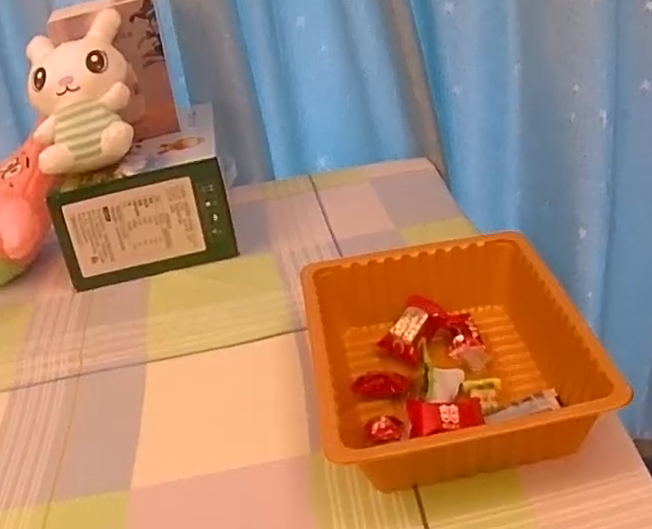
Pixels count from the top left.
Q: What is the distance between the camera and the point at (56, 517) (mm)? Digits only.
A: 536
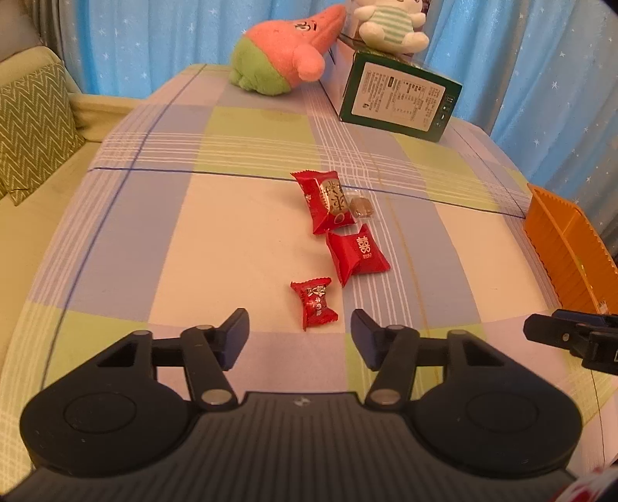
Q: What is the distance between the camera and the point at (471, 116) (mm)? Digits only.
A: 682
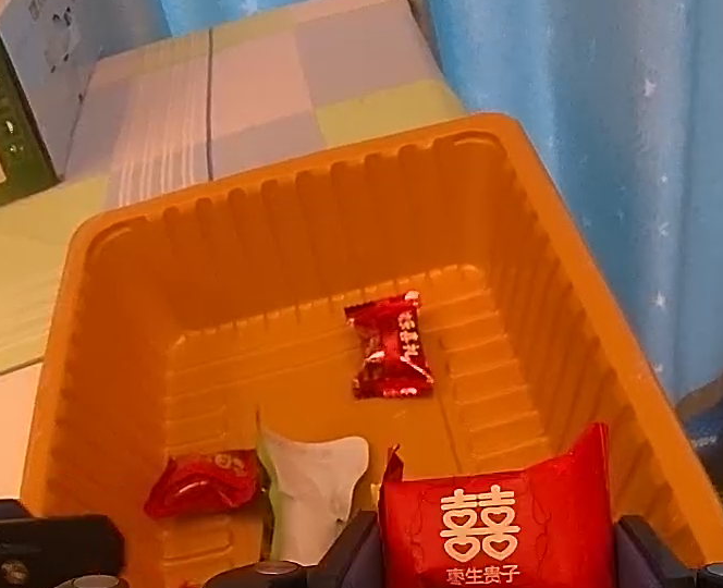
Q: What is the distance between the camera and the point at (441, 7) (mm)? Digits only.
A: 778
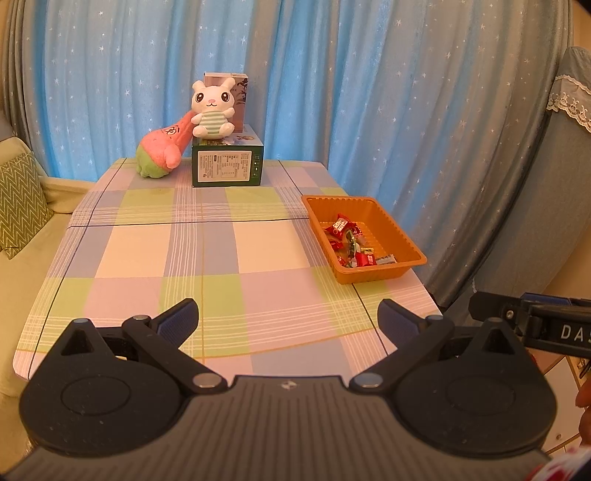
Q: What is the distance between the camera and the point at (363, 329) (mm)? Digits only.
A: 448
